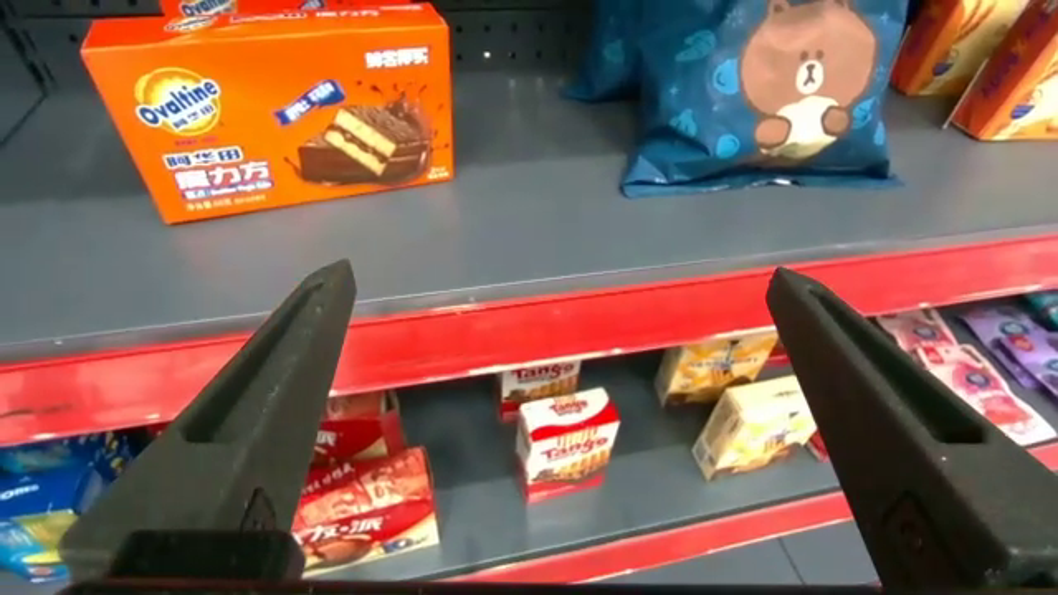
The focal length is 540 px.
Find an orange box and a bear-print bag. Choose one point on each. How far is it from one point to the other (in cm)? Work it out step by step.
Orange box: at (281, 109), depth ≈ 30.6 cm
Bear-print bag: at (762, 68), depth ≈ 33.1 cm
Difference in the image plane ≈ 28.5 cm
Depth difference = 33.1 − 30.6 = 2.5 cm
Distance = √(difference in the image plane² + depth difference²) = √(28.5² + 2.5²) = 28.6 cm
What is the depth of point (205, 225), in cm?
32.7
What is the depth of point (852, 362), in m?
0.090
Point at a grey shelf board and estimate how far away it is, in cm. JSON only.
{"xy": [526, 230], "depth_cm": 34.4}
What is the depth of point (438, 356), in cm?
29.5
